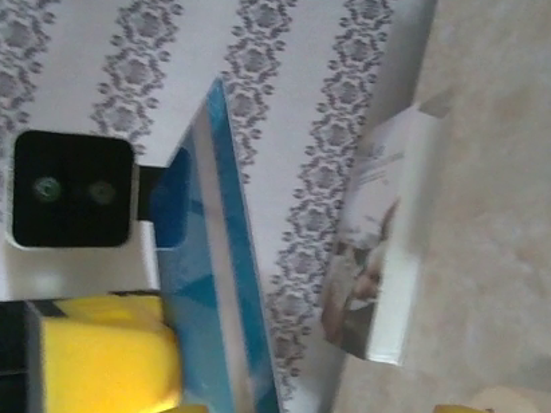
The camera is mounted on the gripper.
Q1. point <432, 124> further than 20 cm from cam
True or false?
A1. true

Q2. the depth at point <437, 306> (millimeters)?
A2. 478 mm

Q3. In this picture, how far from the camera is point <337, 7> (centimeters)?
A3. 71.2 cm

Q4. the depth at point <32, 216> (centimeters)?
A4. 18.9 cm

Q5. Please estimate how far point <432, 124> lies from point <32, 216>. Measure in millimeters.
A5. 447 mm

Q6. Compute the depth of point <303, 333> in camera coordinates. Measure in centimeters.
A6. 71.3 cm

